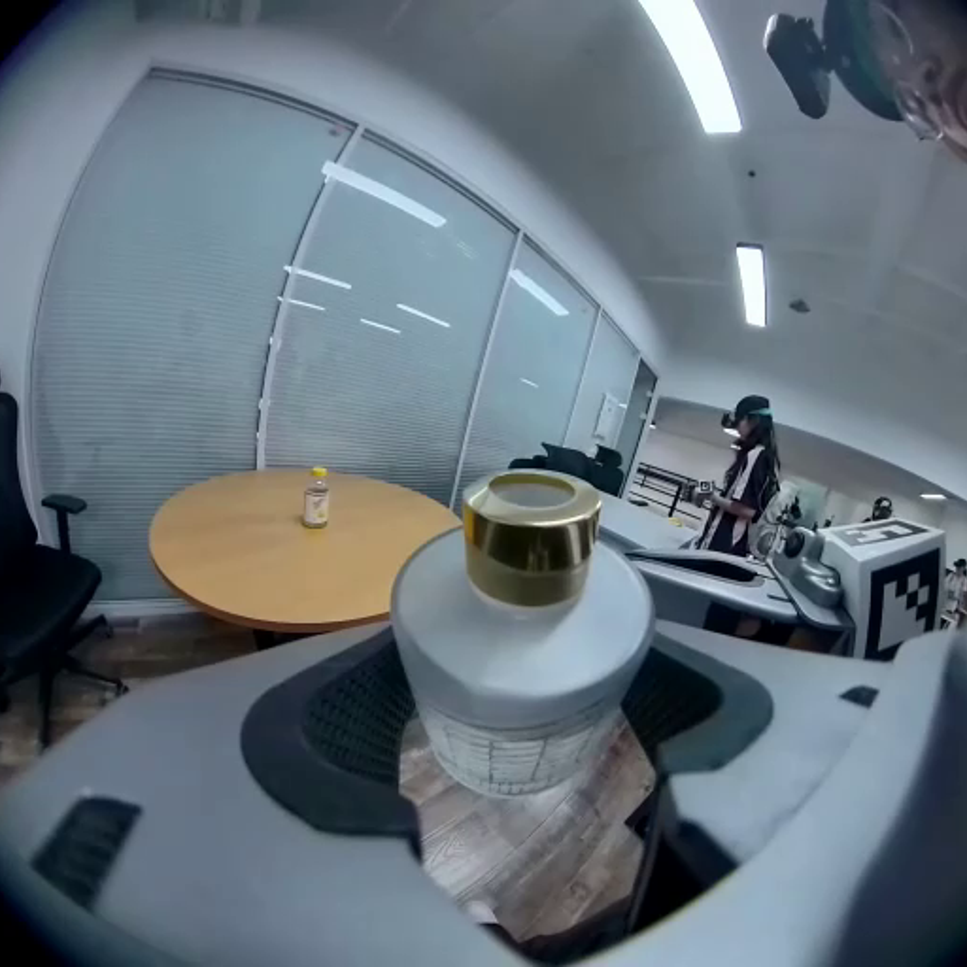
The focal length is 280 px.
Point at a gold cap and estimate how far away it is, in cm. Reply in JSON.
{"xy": [531, 535], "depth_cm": 4.8}
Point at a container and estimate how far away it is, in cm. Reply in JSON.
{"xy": [522, 652], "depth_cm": 5.3}
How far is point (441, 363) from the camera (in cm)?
148.2
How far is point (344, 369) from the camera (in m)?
1.14
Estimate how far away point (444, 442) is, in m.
1.68
